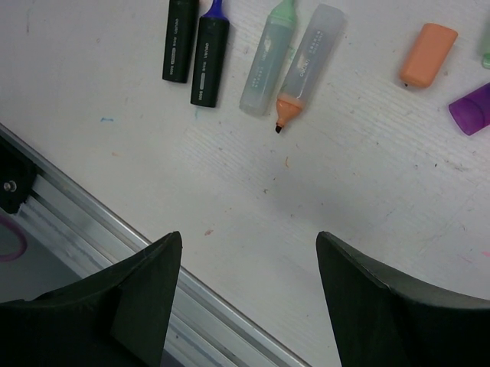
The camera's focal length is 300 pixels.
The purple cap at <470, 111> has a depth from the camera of 21 centimeters.
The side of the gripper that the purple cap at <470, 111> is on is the right.
